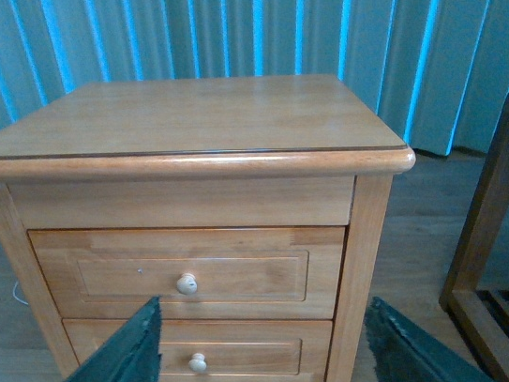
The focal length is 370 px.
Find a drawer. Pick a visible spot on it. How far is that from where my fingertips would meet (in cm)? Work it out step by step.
Where the fingertips would meet: at (257, 306), depth ≈ 10.0 cm
Drawer: at (248, 273), depth ≈ 45.5 cm
Forward = object depth − fingertip depth = 45.5 − 10.0 = 35.5 cm
Right of the fingertips ≈ 1.8 cm
Down from the fingertips ≈ 4.0 cm
Total distance = √(forward² + right² + down²) = √(35.5² + 1.8² + 4.0²) = 35.8 cm
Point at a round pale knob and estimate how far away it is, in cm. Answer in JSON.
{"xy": [186, 283], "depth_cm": 44.3}
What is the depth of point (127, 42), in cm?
133.8
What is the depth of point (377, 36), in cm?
131.8
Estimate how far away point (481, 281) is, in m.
0.86
